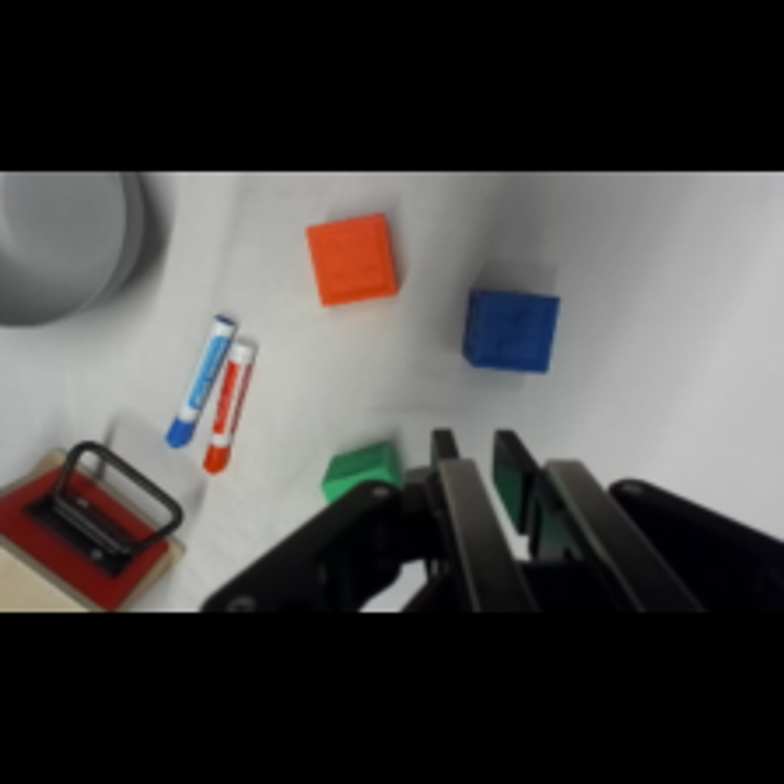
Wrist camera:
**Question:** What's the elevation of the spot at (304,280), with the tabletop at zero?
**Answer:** 0.000 m

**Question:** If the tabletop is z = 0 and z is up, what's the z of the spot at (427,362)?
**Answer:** 0.000 m

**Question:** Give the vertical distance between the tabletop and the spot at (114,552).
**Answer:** 0.054 m

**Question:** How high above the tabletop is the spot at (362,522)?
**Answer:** 0.263 m

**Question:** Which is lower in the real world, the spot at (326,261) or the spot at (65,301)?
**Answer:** the spot at (65,301)

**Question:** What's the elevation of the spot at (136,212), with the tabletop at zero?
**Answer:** 0.034 m

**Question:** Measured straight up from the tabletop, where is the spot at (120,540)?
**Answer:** 0.043 m

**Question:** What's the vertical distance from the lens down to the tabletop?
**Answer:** 0.352 m

